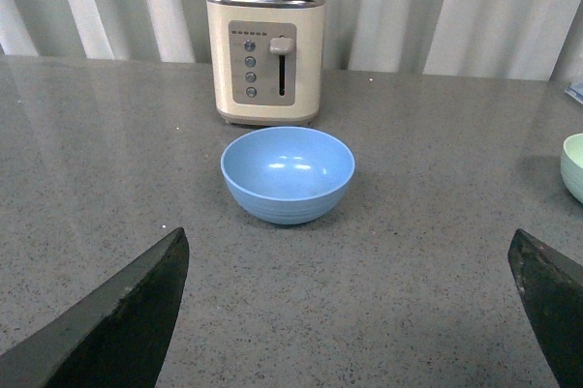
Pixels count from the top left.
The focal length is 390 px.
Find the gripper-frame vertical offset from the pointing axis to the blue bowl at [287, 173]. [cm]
down by 16.7
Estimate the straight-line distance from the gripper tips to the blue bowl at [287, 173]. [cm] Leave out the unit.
34.8
